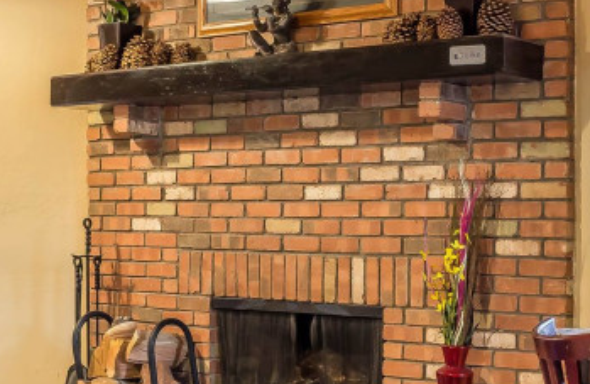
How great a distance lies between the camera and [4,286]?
5.96 m

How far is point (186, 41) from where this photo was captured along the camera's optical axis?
5501 mm

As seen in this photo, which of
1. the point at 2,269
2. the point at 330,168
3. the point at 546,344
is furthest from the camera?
the point at 2,269

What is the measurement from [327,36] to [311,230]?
81cm

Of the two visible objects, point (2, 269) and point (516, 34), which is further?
point (2, 269)

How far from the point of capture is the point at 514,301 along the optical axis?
4508mm

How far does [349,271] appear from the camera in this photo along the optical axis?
194 inches

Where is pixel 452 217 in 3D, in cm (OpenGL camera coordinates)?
(60, -10, -461)

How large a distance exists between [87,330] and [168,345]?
672 mm

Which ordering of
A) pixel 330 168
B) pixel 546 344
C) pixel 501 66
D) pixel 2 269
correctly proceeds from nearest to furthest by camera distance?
pixel 546 344
pixel 501 66
pixel 330 168
pixel 2 269

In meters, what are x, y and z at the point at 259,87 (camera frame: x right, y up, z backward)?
(-0.14, 0.42, -4.93)

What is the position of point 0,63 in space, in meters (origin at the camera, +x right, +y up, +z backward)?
(-1.41, 0.62, -5.99)

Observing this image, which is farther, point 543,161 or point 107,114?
point 107,114

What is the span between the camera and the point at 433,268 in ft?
15.4

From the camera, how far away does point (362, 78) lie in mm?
4564

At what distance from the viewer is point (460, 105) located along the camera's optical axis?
4580mm

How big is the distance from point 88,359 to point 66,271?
1.50ft

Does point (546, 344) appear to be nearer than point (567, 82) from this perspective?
Yes

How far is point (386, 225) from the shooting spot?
4844 millimetres

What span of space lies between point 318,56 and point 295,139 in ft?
1.77

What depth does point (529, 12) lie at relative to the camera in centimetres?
452

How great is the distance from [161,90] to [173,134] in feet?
1.24

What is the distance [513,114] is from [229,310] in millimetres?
1604
